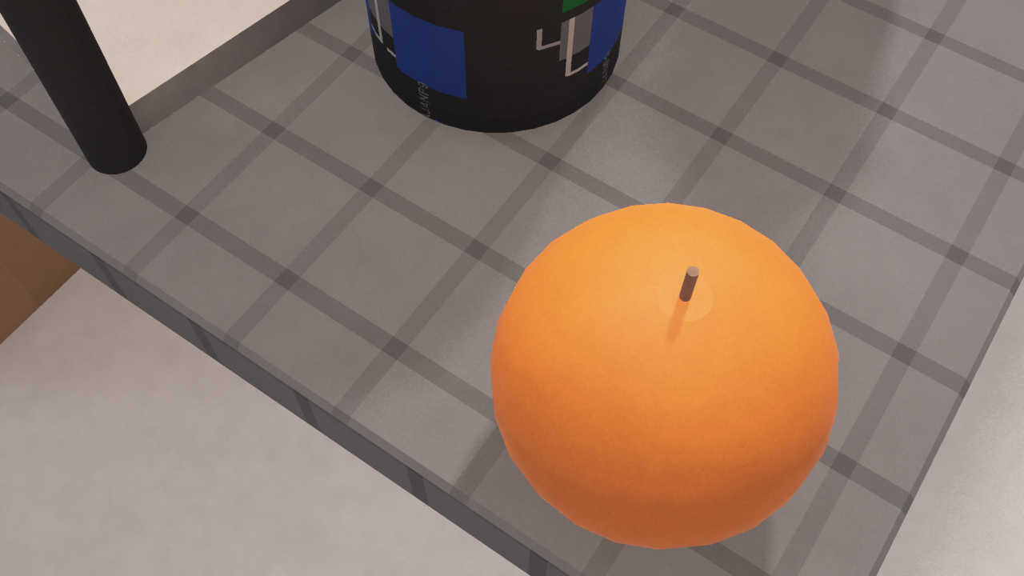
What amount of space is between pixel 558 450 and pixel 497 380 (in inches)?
1.00

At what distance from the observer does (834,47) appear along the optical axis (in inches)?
13.56

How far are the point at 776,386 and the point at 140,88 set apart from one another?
220 mm

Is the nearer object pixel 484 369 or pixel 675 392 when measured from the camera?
pixel 675 392

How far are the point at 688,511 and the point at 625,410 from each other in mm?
27

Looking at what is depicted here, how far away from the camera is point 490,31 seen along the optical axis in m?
0.28

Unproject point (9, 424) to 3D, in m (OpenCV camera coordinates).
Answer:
(-0.629, 0.171, 1.250)

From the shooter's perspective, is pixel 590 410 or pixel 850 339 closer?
pixel 590 410

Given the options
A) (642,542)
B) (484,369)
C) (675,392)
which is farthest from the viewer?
(484,369)

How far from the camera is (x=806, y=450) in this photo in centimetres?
21.3

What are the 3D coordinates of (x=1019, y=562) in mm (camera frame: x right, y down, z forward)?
(595, 321, 1173)

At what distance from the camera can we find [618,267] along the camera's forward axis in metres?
0.21

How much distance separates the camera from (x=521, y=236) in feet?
1.00

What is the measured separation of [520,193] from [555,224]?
0.02m

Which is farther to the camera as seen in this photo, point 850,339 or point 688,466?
point 850,339

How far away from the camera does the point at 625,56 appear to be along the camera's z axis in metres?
0.34

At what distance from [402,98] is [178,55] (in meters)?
0.07

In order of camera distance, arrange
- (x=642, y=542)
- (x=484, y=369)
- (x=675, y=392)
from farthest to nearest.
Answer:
1. (x=484, y=369)
2. (x=642, y=542)
3. (x=675, y=392)

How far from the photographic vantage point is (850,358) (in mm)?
285

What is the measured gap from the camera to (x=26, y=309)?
1.31m

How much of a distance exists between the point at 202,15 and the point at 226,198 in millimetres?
67

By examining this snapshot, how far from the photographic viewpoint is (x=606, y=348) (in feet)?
0.68

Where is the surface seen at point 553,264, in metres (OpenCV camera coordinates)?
(0.009, -0.005, 0.225)
